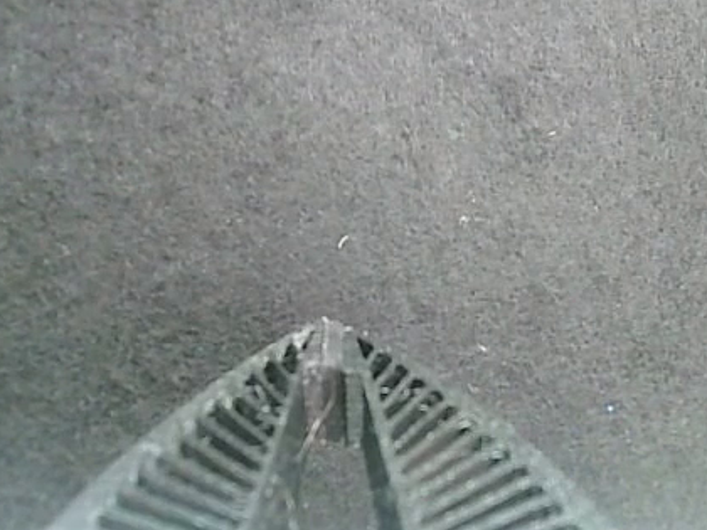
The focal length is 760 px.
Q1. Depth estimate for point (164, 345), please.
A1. 16.0 cm

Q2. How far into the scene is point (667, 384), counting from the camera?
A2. 17.6 cm

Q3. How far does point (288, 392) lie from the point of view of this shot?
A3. 11.5 cm

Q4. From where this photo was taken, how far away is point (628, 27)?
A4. 19.1 cm

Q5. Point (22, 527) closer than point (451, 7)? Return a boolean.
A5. True

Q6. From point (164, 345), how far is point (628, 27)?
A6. 13.7 cm

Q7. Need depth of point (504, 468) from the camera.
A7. 9.6 cm

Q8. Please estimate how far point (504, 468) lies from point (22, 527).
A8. 10.1 cm

